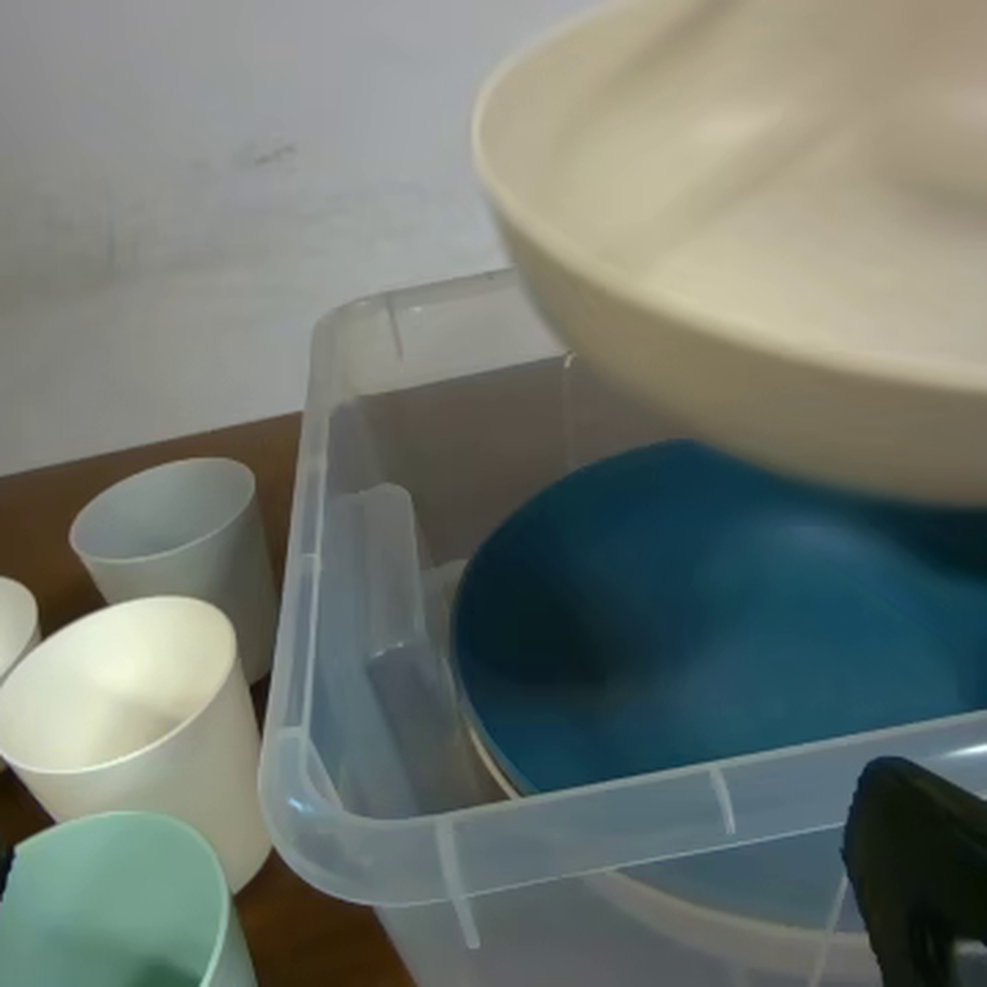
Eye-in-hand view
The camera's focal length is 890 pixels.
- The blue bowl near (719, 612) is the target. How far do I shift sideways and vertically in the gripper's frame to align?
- The sideways and vertical offset from the gripper's axis to the blue bowl near (719, 612) is 0.104 m to the right and 0.108 m down.
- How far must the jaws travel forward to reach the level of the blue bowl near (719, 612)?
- 0.201 m forward.
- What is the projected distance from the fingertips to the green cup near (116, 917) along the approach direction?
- Roughly 0.089 m.
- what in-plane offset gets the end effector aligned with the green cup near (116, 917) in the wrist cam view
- Needs 0.083 m to the left and 0.130 m down to point at the green cup near (116, 917).
